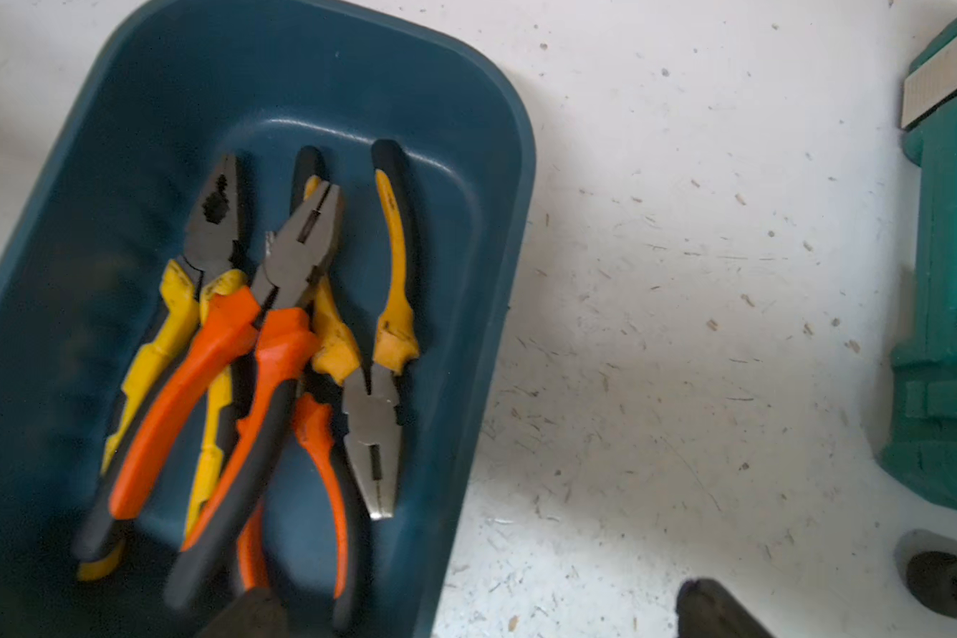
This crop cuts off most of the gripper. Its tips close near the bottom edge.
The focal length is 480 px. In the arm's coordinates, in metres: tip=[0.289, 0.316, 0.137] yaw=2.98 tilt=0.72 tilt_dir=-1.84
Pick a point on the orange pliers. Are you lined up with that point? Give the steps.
Orange pliers: pixel (258, 317)
Spot straight below the gripper: (455, 541)
Gap right in the image ≈ -0.087 m
Gap up in the image ≈ 0.087 m
Image right, in the arm's axes = (cos(yaw), sin(yaw)) = (cos(2.98), sin(2.98)) = (-0.987, 0.161)
Image up, in the arm's axes = (-sin(yaw), cos(yaw)) = (-0.161, -0.987)
Move = gap right · image right + gap up · image up = -0.087 · (-0.987, 0.161) + 0.087 · (-0.161, -0.987) = (0.072, -0.100) m
Target = tip + move = (0.289, 0.316) + (0.072, -0.100) = (0.361, 0.216) m
Length of the move = √(0.072² + (-0.100)²) = 0.123 m
Lined up (within 0.02 m)? 0.123 ≥ 0.02, so no
